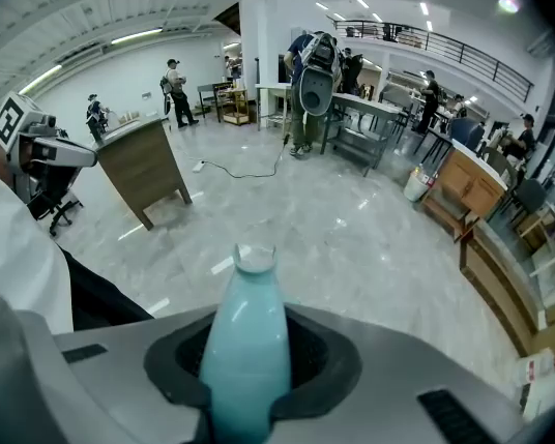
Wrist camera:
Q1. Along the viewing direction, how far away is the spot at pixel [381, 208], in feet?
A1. 5 ft

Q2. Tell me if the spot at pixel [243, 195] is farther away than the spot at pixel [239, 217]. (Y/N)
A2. Y

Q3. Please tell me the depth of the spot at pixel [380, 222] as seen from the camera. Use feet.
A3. 4 ft

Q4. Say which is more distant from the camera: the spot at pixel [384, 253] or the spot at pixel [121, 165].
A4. The spot at pixel [384, 253]

